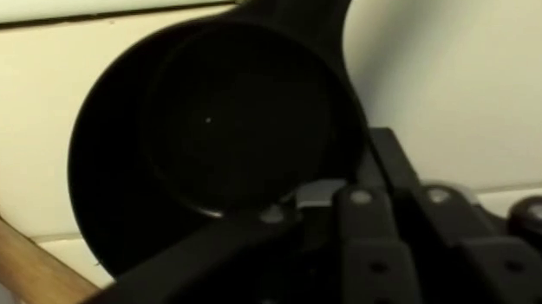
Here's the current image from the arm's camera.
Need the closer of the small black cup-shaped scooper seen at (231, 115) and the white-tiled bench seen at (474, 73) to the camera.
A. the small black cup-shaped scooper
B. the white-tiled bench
A.
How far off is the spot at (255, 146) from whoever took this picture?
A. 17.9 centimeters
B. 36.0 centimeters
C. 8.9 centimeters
A.
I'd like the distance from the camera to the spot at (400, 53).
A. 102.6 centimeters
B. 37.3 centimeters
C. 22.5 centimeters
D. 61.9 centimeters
C.
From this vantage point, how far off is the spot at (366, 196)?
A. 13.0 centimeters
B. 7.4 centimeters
A.
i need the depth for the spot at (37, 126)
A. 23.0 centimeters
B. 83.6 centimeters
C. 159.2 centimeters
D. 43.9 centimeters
A.
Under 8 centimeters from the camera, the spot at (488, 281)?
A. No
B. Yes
A.
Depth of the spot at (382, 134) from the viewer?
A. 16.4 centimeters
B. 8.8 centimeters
A.
